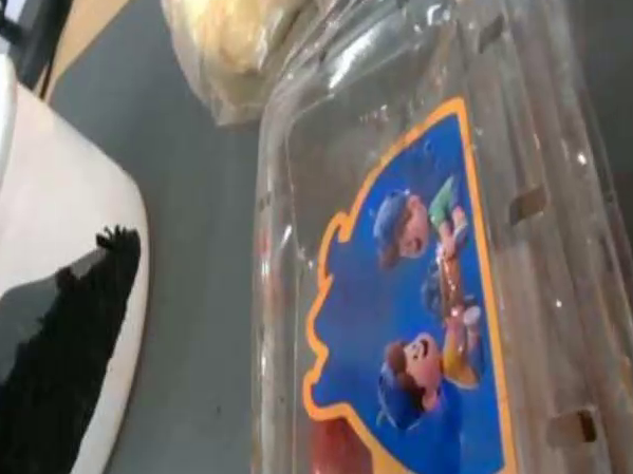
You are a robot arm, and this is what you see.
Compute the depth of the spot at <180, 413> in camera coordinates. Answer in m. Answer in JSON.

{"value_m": 0.219}

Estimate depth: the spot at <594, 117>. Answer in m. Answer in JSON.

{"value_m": 0.130}

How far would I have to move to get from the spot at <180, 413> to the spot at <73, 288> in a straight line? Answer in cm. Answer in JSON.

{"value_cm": 13.7}

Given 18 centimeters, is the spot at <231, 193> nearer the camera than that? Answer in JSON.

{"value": false}

